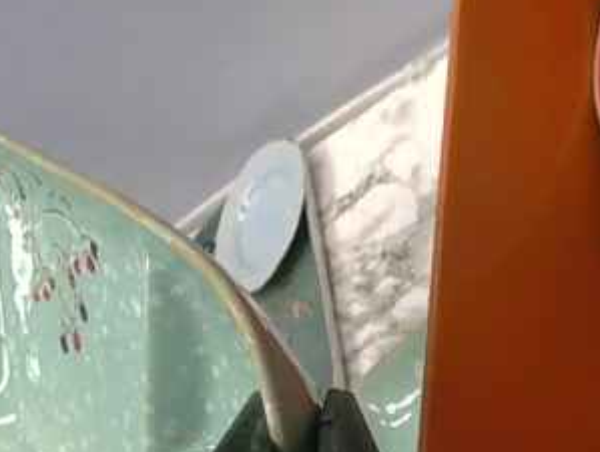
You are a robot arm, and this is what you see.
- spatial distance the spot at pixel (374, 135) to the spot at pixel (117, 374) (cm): 46
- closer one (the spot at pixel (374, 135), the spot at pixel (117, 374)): spot at pixel (117, 374)
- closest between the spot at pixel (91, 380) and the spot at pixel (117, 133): spot at pixel (91, 380)
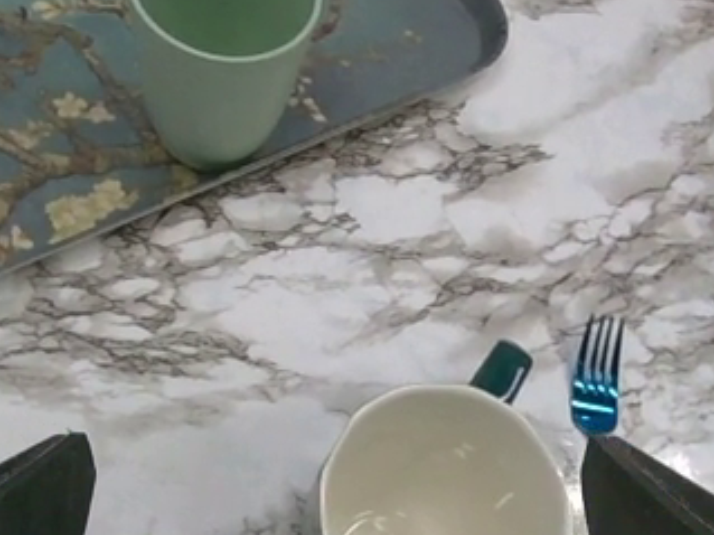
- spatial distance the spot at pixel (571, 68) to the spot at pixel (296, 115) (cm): 17
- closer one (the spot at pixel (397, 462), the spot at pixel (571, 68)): spot at pixel (397, 462)
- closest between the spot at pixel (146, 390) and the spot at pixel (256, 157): spot at pixel (146, 390)
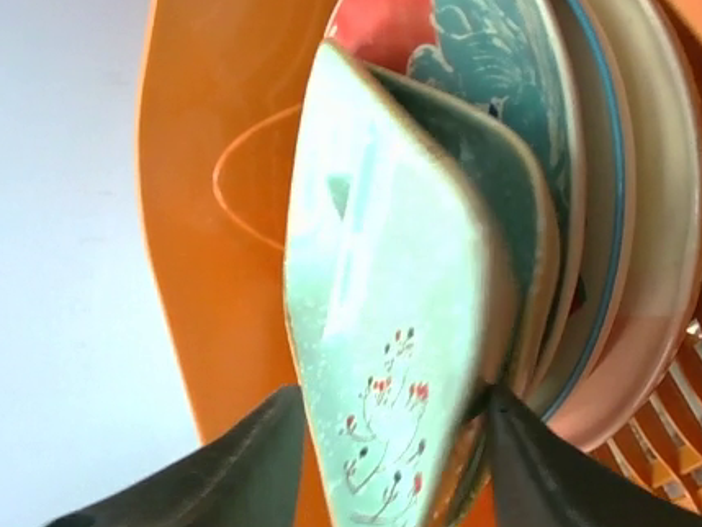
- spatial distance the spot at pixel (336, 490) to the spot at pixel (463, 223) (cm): 9
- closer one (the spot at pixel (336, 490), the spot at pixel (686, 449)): spot at pixel (336, 490)
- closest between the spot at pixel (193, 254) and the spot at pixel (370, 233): spot at pixel (370, 233)
